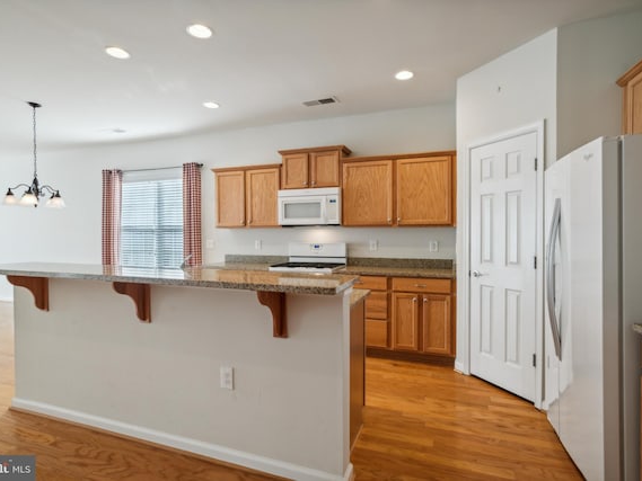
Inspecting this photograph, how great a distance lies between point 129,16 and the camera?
85.3 inches

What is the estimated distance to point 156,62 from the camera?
9.13ft

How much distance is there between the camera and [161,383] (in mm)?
2013

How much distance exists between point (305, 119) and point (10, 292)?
6.44 m

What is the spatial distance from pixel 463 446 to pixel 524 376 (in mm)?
933

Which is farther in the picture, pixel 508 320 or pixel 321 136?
pixel 321 136

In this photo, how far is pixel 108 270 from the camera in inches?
76.5

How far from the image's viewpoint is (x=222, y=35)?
2.41 m

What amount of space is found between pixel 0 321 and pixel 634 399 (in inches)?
272

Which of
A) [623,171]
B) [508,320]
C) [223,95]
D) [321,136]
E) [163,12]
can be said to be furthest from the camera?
[321,136]

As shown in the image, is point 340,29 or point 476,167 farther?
point 476,167

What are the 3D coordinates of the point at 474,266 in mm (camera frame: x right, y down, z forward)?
(1372, 232, 3030)

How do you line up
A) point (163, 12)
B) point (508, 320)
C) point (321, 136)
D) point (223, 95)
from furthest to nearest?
point (321, 136)
point (223, 95)
point (508, 320)
point (163, 12)

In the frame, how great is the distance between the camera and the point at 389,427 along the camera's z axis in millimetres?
2257

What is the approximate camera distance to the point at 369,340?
3556mm

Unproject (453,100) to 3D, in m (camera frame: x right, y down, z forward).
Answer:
(1.46, -1.55, 3.74)

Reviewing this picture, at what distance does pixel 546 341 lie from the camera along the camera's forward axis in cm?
242

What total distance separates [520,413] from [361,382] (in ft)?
3.95

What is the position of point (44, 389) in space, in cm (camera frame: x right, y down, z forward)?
(-193, 104, 234)

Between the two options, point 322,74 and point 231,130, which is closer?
point 322,74

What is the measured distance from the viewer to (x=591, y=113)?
7.67ft

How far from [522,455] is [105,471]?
92.4 inches

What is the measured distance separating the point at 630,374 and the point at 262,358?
1.71m
